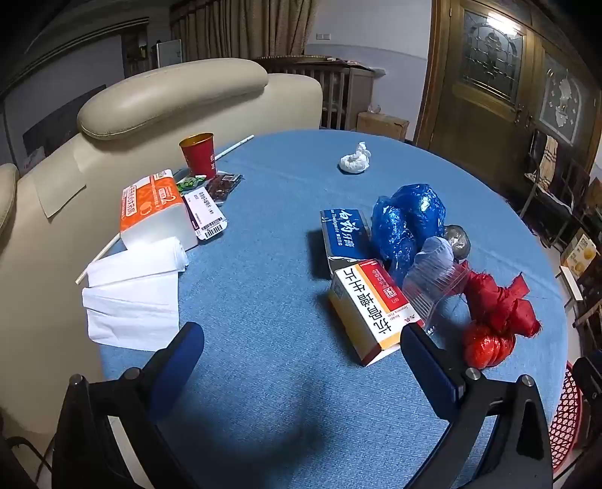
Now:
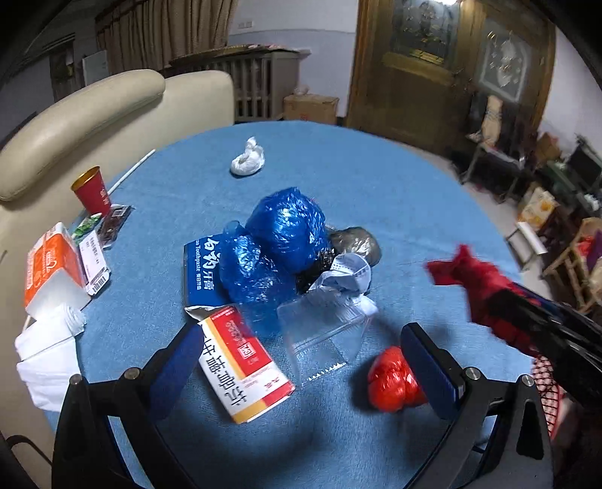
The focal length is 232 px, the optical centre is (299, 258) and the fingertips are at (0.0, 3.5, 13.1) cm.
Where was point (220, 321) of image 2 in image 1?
[367, 268]
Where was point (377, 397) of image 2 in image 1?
[474, 355]
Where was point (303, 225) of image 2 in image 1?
[436, 212]
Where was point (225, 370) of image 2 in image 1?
[373, 305]
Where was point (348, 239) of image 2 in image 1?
[451, 232]
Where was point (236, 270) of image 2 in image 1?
[390, 232]
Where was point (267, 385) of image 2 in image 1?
[406, 320]
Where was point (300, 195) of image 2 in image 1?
[433, 191]
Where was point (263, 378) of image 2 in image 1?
[404, 314]
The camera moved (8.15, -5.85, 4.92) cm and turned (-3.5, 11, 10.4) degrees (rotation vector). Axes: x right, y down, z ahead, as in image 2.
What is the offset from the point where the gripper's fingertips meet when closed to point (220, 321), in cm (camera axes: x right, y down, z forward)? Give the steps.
Match in image 1: (367, 268)
Lens distortion: too large to triangulate
Estimated depth ~ 16.4 cm
Right of the camera ~ -6.0 cm
Down from the camera ~ 4.8 cm
Offset = (right, down, depth) - fingertips = (-6.0, 4.8, 16.4) - (0.0, 3.5, 13.1) = (-6.0, 1.3, 3.3) cm
If I closed now, would that point be between the fingertips? no
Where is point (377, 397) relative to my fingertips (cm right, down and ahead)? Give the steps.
Match in image 1: (474, 355)
Lens distortion: too large to triangulate
Estimated depth ~ 14.2 cm
Right of the camera ~ 5.8 cm
Down from the camera ~ 10.3 cm
Offset = (right, down, depth) - fingertips = (5.8, 10.3, 14.2) - (0.0, 3.5, 13.1) = (5.8, 6.8, 1.1) cm
If I closed now, would that point be between the fingertips? no
